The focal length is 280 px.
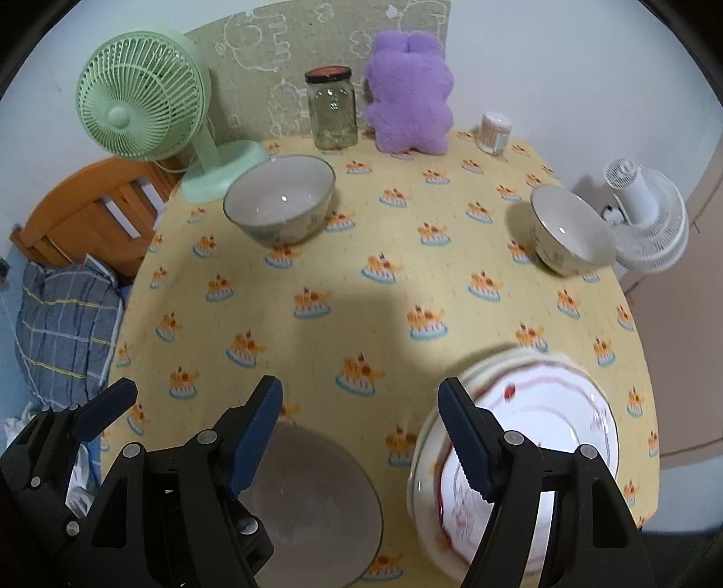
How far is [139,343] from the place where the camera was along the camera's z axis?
0.265 meters

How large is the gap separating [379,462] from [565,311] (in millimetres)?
261

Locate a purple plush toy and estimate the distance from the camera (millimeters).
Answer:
(409, 97), 317 millimeters

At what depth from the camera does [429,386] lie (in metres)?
0.236

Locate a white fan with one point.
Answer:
(651, 226)

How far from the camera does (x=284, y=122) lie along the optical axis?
43.3 cm

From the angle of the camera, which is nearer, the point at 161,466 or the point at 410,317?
the point at 161,466

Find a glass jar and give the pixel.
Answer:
(332, 111)

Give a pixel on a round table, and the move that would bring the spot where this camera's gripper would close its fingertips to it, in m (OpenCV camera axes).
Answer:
(362,317), offset (0.002, -0.029, 0.141)

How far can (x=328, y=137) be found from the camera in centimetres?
38.6

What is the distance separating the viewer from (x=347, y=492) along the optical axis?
0.462ft

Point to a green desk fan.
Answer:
(149, 118)

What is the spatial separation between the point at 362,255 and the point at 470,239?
5.25 inches

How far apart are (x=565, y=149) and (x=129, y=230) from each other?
1.188 metres

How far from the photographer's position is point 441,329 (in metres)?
0.260

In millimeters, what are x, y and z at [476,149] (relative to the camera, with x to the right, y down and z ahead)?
(211, -289, 411)

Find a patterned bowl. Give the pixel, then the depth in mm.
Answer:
(280, 206), 315 mm

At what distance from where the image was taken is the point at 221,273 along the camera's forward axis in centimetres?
30.5

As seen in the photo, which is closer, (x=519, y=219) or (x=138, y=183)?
(x=519, y=219)

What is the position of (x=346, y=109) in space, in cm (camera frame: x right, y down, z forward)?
(-1.9, -30.4, 34.5)

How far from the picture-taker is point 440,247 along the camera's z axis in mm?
306

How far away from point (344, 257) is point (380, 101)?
270 mm

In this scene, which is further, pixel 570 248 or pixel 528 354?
pixel 570 248
